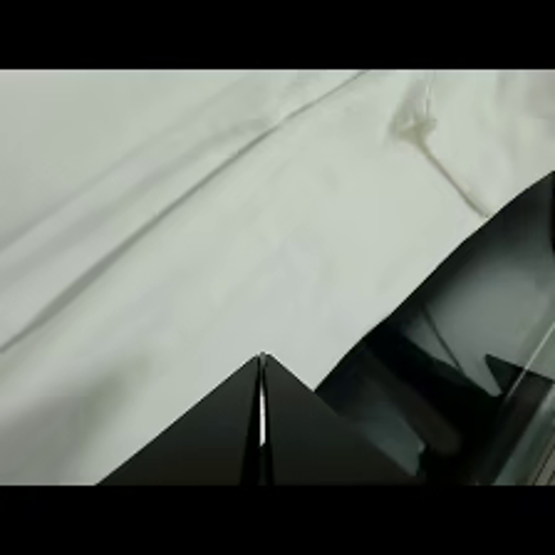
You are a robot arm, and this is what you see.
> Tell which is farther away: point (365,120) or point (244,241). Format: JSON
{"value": "point (365,120)"}
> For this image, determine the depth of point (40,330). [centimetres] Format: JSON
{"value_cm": 19.1}
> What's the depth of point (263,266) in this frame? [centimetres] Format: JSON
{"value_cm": 25.7}
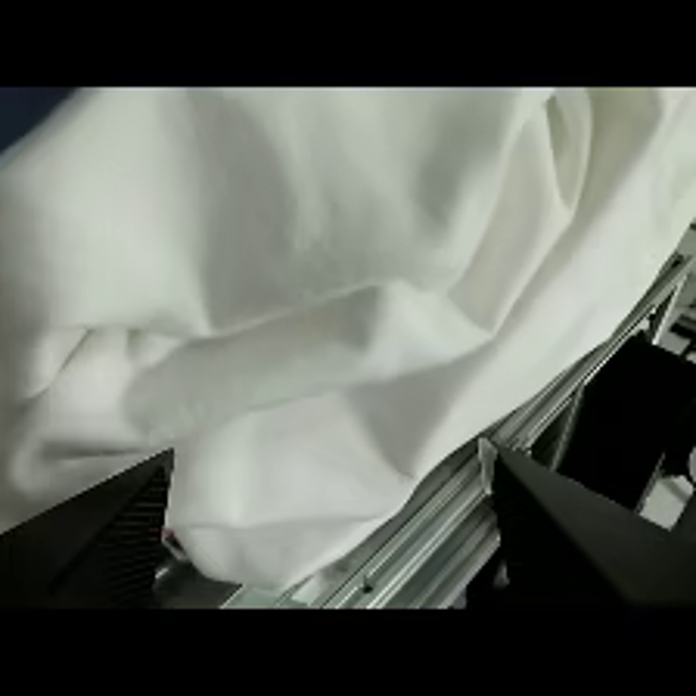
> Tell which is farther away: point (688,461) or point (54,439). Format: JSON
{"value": "point (688,461)"}
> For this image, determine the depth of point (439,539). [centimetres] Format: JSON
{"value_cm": 48.5}
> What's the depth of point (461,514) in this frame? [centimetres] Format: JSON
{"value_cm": 49.6}
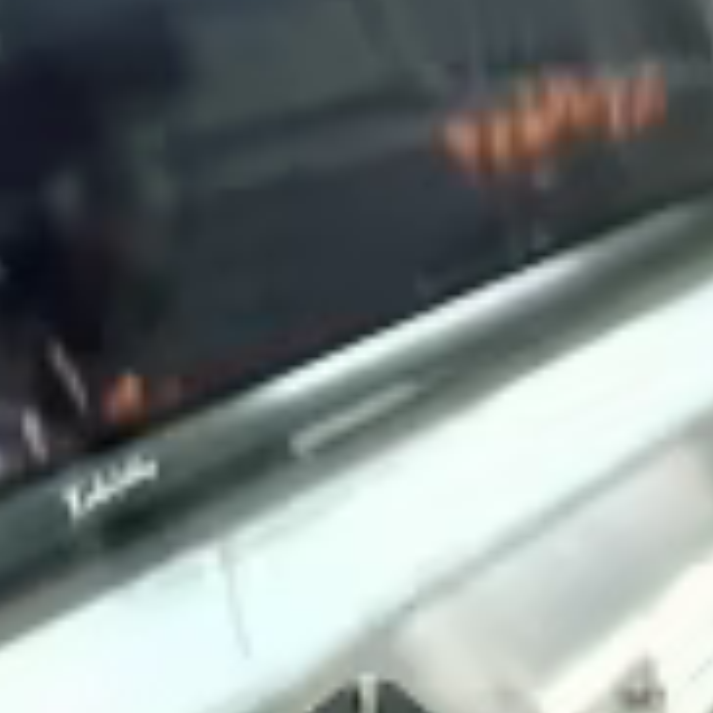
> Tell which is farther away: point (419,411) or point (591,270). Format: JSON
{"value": "point (591,270)"}
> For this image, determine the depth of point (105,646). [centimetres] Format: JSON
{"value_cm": 40.2}
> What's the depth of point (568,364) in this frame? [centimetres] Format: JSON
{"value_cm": 54.4}
